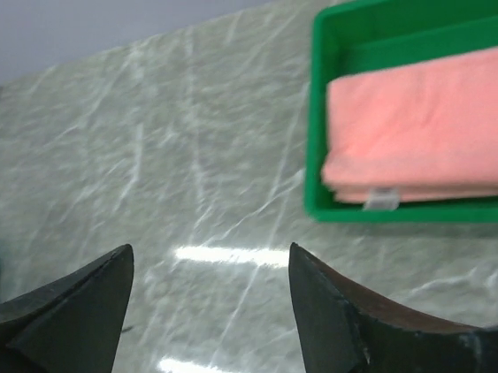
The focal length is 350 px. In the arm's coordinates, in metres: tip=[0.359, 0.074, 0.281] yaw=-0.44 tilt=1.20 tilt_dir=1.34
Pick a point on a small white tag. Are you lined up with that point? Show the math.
Small white tag: pixel (383, 199)
Spot straight below the gripper: (337, 286)
Error right in the picture ≈ 0.059 m
Error up in the picture ≈ 0.081 m
Picture right, in the arm's axes = (cos(yaw), sin(yaw)) = (cos(-0.44), sin(-0.44)) = (0.905, -0.426)
Picture up, in the arm's axes = (-sin(yaw), cos(yaw)) = (0.426, 0.905)
Move = error right · picture right + error up · picture up = 0.059 · (0.905, -0.426) + 0.081 · (0.426, 0.905) = (0.088, 0.048) m
Target = tip + move = (0.359, 0.074) + (0.088, 0.048) = (0.447, 0.122) m
Length of the move = √(0.088² + 0.048²) = 0.100 m
Lined up (within 0.02 m)? 0.100 ≥ 0.02, so no
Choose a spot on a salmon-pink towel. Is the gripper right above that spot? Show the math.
Salmon-pink towel: pixel (414, 127)
Spot straight below the gripper: (337, 286)
Error right in the picture ≈ 0.095 m
Error up in the picture ≈ 0.148 m
Picture right, in the arm's axes = (cos(yaw), sin(yaw)) = (cos(-0.44), sin(-0.44)) = (0.905, -0.426)
Picture up, in the arm's axes = (-sin(yaw), cos(yaw)) = (0.426, 0.905)
Move = error right · picture right + error up · picture up = 0.095 · (0.905, -0.426) + 0.148 · (0.426, 0.905) = (0.149, 0.093) m
Target = tip + move = (0.359, 0.074) + (0.149, 0.093) = (0.508, 0.167) m
Length of the move = √(0.149² + 0.093²) = 0.176 m
Lined up (within 0.02 m)? 0.176 ≥ 0.02, so no
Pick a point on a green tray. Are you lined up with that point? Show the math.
Green tray: pixel (361, 35)
Spot straight below the gripper: (337, 286)
Error right in the picture ≈ 0.059 m
Error up in the picture ≈ 0.286 m
Picture right, in the arm's axes = (cos(yaw), sin(yaw)) = (cos(-0.44), sin(-0.44)) = (0.905, -0.426)
Picture up, in the arm's axes = (-sin(yaw), cos(yaw)) = (0.426, 0.905)
Move = error right · picture right + error up · picture up = 0.059 · (0.905, -0.426) + 0.286 · (0.426, 0.905) = (0.175, 0.234) m
Target = tip + move = (0.359, 0.074) + (0.175, 0.234) = (0.534, 0.308) m
Length of the move = √(0.175² + 0.234²) = 0.292 m
Lined up (within 0.02 m)? 0.292 ≥ 0.02, so no
